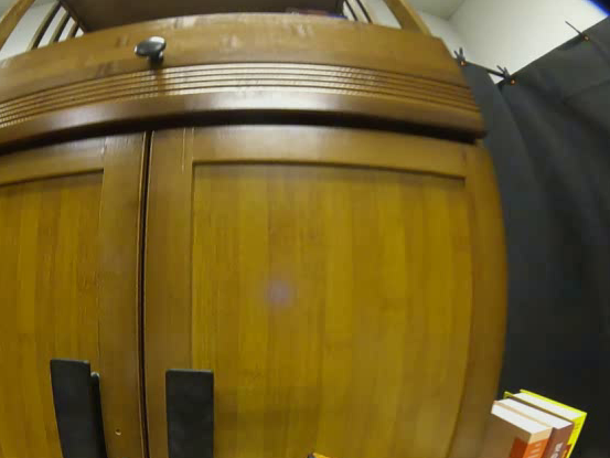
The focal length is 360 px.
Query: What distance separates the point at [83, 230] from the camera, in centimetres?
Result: The z-distance from the camera to the point at [83, 230] is 22.9 cm.
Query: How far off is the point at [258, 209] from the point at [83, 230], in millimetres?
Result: Taking depth into account, the point at [83, 230] and the point at [258, 209] are 135 mm apart.
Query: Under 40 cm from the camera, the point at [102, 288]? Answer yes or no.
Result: yes
